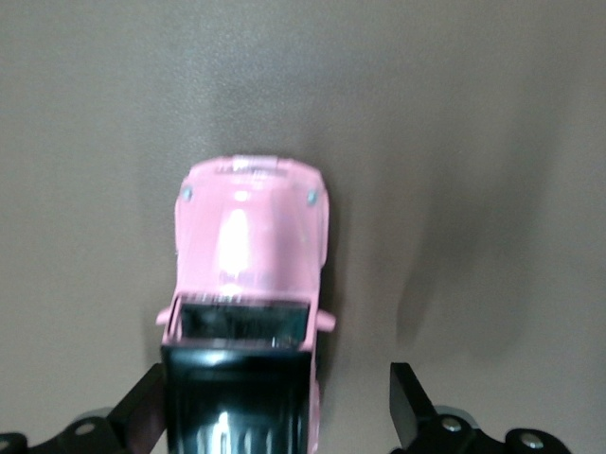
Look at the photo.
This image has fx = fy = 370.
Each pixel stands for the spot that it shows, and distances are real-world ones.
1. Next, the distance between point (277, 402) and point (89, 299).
around 3.6 inches
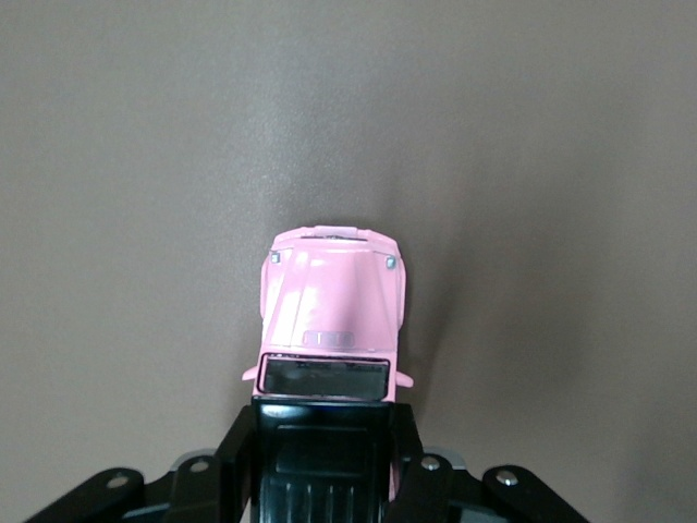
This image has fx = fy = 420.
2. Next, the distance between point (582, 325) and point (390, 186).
around 3.8 inches
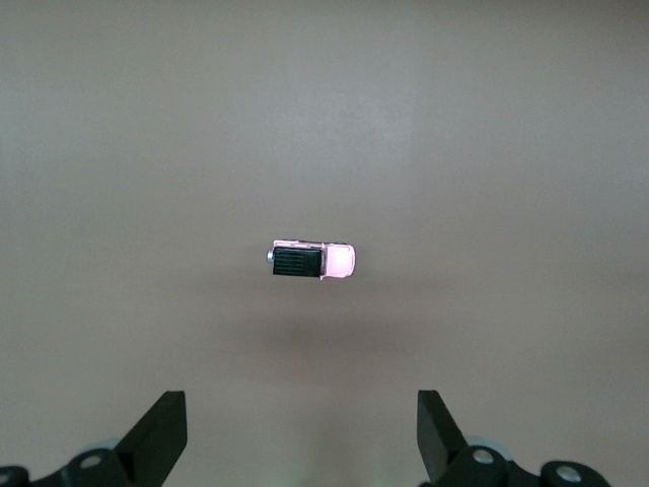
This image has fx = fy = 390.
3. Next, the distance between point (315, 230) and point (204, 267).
around 7.5 inches
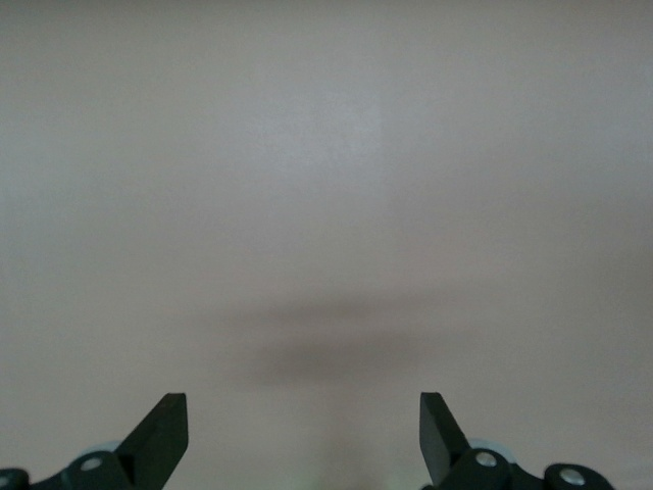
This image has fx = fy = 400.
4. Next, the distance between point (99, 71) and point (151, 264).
around 12.1 inches
